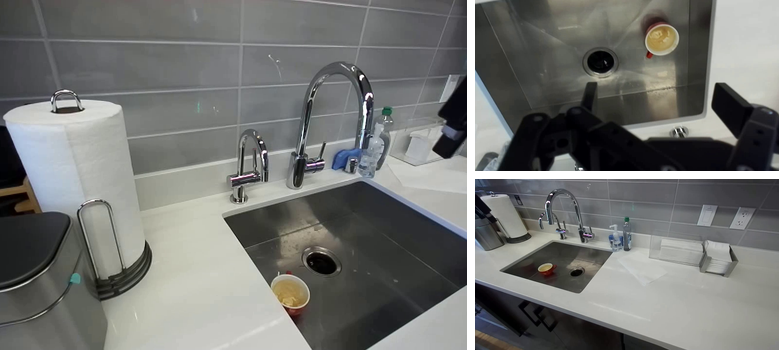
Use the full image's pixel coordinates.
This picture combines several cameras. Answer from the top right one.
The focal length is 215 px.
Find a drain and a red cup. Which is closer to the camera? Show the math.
Drain: at (600, 62), depth ≈ 70.4 cm
Red cup: at (662, 38), depth ≈ 62.2 cm
Comparison: 62.2 < 70.4
Closer to the camera: red cup
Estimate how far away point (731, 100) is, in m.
0.13
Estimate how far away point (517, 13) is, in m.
0.61
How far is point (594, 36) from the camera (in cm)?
65.6
